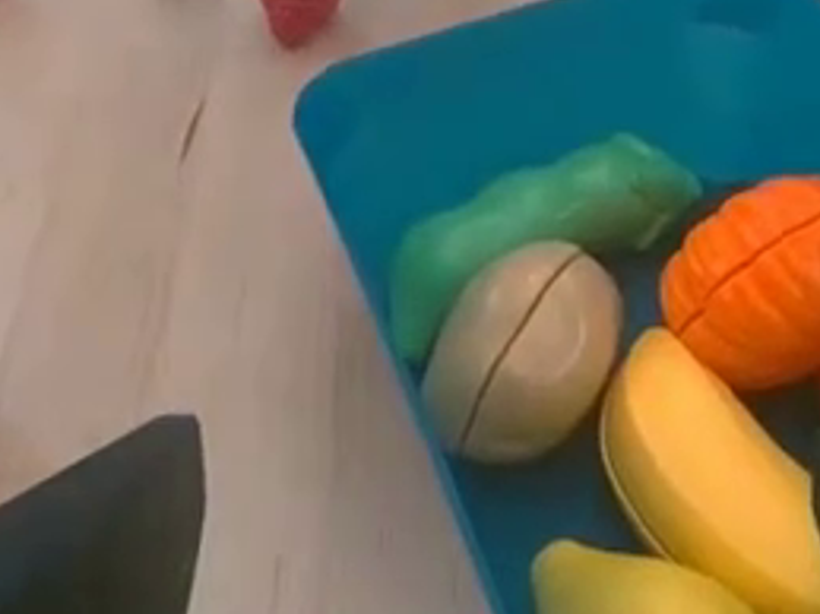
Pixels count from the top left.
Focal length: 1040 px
- To put the potato at (523, 359) where the curved yellow banana at (713, 488) is, should it go right or left in the photo?
A: right
B: left
- A
- To get to the shallow rectangular teal-blue plastic tupperware at (698, 55), what vertical direction in the photo does the ridged orange toy at (777, 280) need to move in?
A: up
B: down
- A
- Which direction, right or left, would a robot push the shallow rectangular teal-blue plastic tupperware at (698, 55) to get it to the potato at (523, 359)?
A: left
B: right
- A
- Which way, right or left, should the ridged orange toy at (777, 280) be shifted to be centred horizontally in the image?
A: left
B: right
- A
- Does the potato at (523, 359) come in narrower than 1 cm?
A: Yes
B: No
- B
